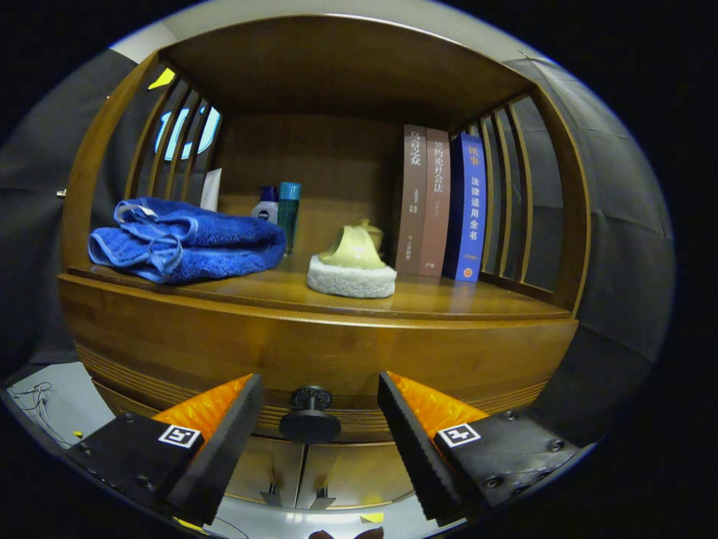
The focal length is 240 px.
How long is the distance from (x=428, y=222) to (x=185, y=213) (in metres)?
0.307

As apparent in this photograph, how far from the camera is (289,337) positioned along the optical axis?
0.431ft

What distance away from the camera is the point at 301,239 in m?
0.481

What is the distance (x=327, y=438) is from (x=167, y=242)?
0.648 feet

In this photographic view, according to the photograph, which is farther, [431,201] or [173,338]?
[431,201]

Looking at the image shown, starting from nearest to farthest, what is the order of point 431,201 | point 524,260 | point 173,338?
point 173,338 < point 524,260 < point 431,201

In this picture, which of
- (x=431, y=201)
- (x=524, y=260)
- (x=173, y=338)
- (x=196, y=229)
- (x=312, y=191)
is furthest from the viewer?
(x=312, y=191)

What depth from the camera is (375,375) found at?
142mm

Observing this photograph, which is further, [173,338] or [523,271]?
[523,271]

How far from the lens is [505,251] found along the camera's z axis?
0.324 metres

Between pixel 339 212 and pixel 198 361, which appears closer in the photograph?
pixel 198 361

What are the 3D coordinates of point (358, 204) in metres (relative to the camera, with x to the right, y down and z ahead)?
(0.002, -0.151, 0.484)

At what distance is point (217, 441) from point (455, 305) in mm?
186

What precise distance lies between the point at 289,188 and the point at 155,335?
1.085ft

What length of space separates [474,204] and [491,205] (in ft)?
0.201

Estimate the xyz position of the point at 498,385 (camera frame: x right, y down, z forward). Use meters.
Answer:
(0.124, 0.109, 0.162)

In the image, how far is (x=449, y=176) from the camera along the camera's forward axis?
0.331 meters

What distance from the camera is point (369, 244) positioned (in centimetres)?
20.0

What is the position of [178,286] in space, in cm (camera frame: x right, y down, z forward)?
(-12.6, 1.3, 13.8)

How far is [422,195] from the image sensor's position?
0.334m

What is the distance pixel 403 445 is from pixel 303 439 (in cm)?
5.8

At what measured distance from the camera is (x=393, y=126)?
469 millimetres

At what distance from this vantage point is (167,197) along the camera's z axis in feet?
0.933
